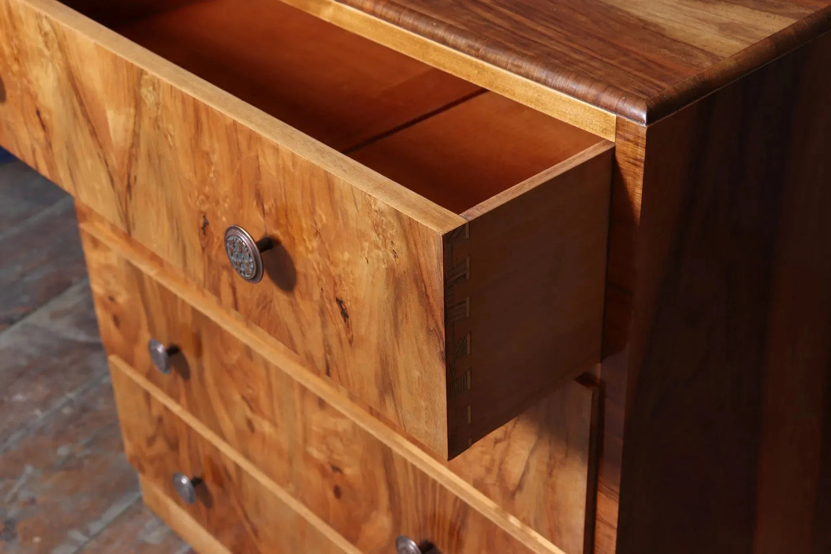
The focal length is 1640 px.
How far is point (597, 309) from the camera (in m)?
0.96
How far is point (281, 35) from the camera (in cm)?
119.6
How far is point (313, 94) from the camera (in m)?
1.11
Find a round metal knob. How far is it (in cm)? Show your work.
Position in the image: (246, 253)
Endpoints: (232, 225), (259, 282)
Apparent span = sqrt((259 - 232)**2 + (282 - 225)**2) = 63 px
True span ~ 3.8 cm
Distance from the camera = focal length * true span / apparent span = 1640 * 3.8 / 63 = 98.9 cm
